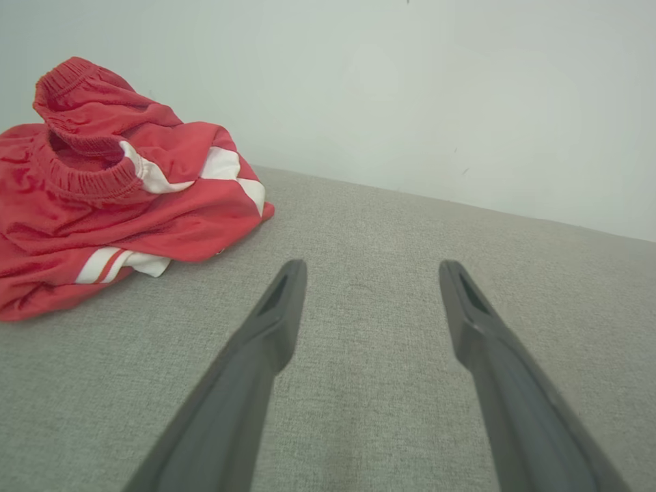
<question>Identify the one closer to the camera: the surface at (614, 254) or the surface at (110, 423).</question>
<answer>The surface at (110, 423)</answer>
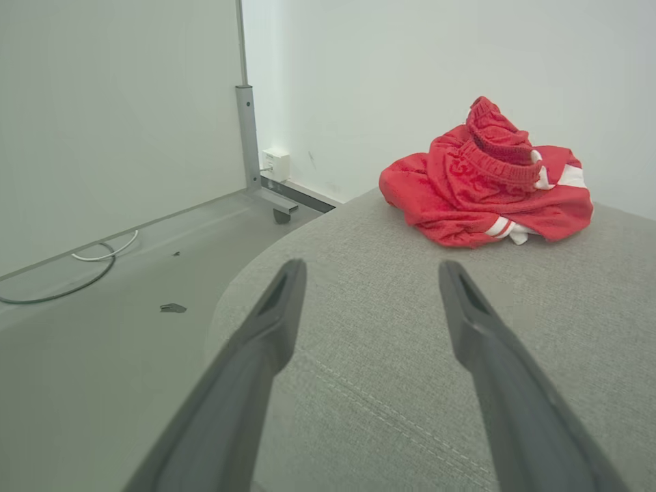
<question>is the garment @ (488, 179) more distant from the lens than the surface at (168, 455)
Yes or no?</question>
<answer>Yes</answer>
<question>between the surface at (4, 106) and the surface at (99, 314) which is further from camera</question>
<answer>The surface at (99, 314)</answer>
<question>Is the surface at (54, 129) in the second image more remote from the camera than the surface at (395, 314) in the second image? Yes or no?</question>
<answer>Yes</answer>
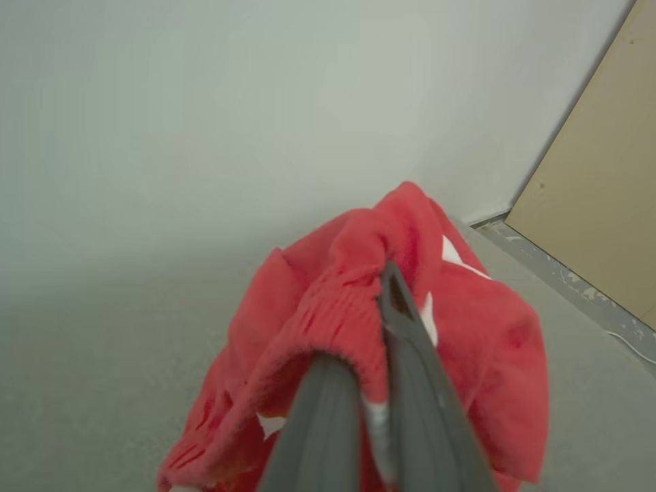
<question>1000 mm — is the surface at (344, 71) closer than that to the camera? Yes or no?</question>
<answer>Yes</answer>
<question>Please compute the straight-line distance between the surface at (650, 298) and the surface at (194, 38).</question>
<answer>1477 mm</answer>
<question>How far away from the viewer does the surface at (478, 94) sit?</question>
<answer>765 mm</answer>
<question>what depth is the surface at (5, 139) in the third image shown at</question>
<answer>359 mm</answer>
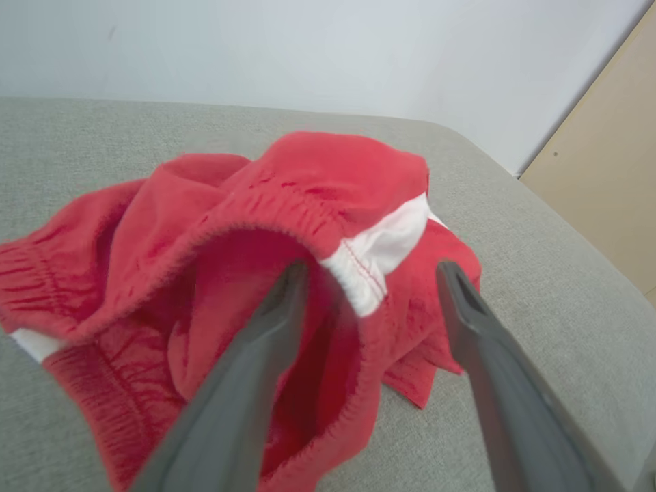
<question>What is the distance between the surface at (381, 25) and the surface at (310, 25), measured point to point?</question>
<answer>137 mm</answer>
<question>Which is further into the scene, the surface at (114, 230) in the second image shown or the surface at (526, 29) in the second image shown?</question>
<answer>The surface at (114, 230) in the second image shown</answer>
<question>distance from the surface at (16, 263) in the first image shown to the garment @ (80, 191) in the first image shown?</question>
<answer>58 mm</answer>
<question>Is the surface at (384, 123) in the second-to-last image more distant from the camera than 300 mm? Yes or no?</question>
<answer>Yes</answer>
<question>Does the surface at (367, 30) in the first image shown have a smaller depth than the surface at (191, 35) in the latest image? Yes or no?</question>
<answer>No</answer>
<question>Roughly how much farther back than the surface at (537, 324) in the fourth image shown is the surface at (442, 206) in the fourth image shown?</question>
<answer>78 mm</answer>
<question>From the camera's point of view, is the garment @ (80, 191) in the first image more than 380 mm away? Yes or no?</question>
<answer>No</answer>
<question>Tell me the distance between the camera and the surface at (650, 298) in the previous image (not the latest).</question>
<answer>1014 mm</answer>
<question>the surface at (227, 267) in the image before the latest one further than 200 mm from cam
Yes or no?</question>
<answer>Yes</answer>
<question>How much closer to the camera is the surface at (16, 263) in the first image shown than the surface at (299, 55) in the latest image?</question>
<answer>333 mm</answer>
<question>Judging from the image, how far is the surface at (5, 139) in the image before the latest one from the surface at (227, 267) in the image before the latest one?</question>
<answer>257 mm</answer>
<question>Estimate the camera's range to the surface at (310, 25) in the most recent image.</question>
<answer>520 mm</answer>
